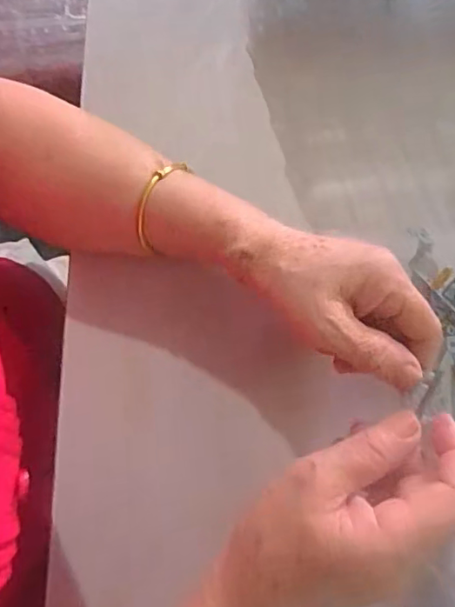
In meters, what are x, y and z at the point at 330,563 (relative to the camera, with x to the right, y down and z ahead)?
(0.050, 0.118, 0.265)

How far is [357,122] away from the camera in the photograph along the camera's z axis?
1.345ft

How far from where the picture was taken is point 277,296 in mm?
307

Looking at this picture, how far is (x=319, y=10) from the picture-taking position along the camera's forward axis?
40.5 centimetres

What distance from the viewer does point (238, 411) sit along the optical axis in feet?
1.250

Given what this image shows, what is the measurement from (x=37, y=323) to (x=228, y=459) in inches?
7.57

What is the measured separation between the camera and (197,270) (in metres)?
0.383

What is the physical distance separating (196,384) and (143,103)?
0.756ft

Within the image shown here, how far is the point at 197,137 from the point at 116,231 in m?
0.114

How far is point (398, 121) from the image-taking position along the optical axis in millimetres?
408

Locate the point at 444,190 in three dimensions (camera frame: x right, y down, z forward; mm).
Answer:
(176, -93, 399)

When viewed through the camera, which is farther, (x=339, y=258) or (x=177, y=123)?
(x=177, y=123)

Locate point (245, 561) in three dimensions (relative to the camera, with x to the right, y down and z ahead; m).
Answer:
(0.012, 0.123, 0.284)

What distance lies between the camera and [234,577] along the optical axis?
0.934 feet

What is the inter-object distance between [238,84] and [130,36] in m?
0.107

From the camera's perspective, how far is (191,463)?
0.379 metres

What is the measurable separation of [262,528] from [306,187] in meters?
0.240

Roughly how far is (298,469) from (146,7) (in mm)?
400

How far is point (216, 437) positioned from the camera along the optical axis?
381 mm

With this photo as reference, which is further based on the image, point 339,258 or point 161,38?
point 161,38
